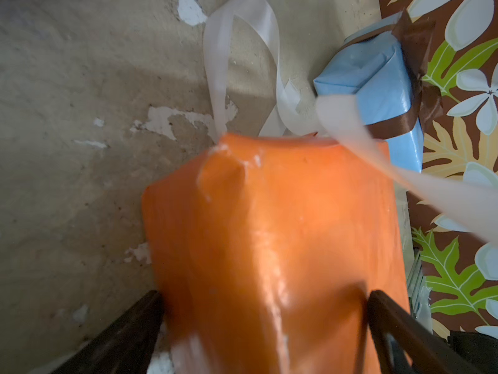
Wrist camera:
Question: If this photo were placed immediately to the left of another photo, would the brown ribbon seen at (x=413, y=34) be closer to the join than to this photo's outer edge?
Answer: yes

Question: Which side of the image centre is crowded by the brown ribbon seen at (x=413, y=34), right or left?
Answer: right

